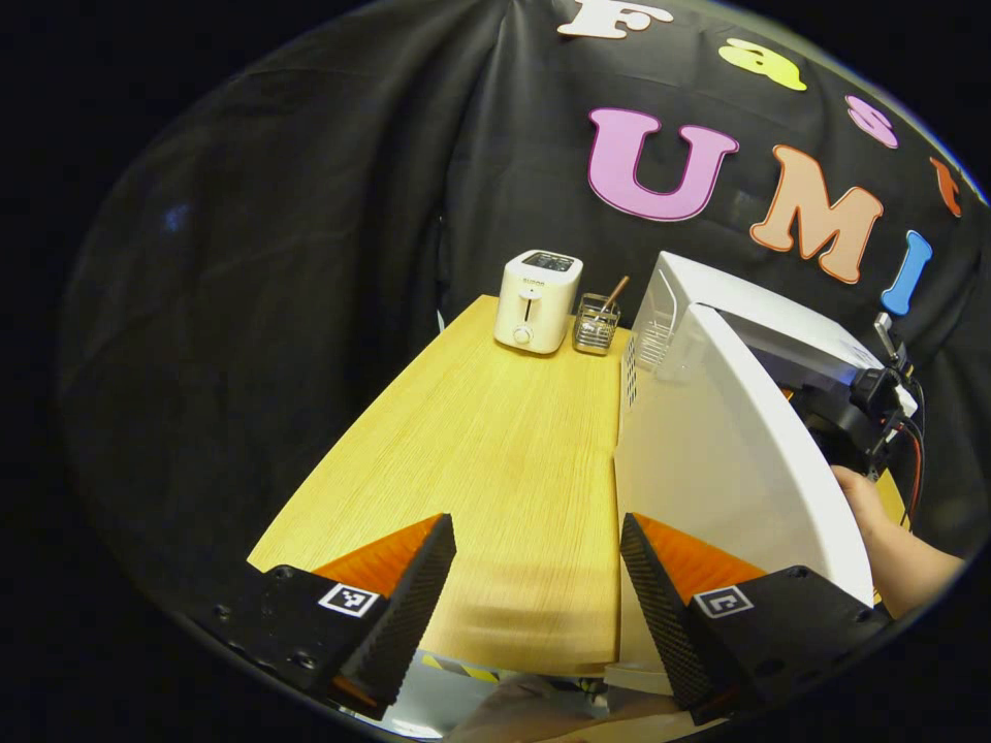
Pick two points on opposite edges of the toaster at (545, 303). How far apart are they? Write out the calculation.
Physical size ~ 12.3 cm
Edge pixels: (500, 293), (571, 309)
Size in pixels = sqrt((571 - 500)**2 + (309 - 293)**2) = 73 px
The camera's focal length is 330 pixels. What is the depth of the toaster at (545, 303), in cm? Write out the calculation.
Distance = focal length * physical size / size in pixels = 330 * 12.3 / 73 = 55.6 cm
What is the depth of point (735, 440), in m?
0.17
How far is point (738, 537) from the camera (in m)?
0.13
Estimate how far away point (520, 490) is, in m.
0.34
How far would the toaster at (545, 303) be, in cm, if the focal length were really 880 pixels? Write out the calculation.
Distance = focal length * physical size / size in pixels = 880 * 12.3 / 73 = 148.3 cm
